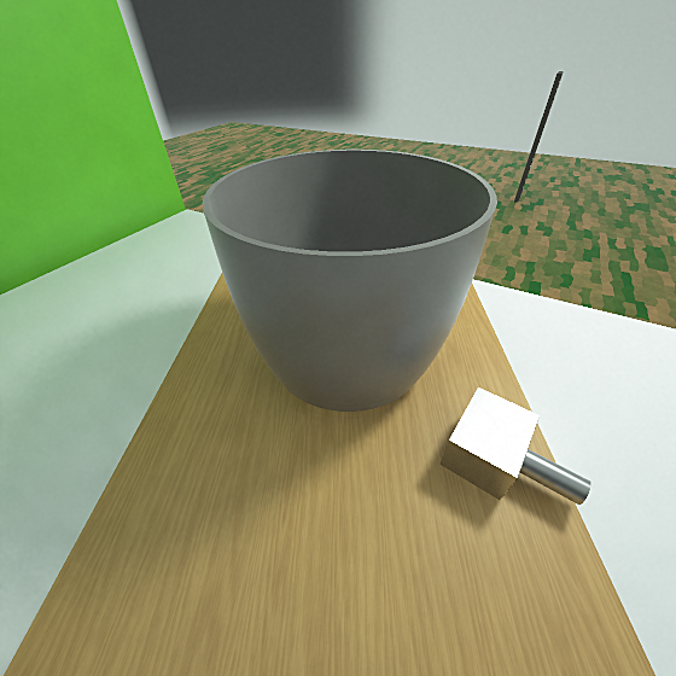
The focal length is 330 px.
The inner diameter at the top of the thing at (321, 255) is 20.8cm.
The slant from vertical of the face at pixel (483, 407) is 90°.
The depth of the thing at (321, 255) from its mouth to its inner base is 17.4cm.
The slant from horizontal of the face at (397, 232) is 84°.
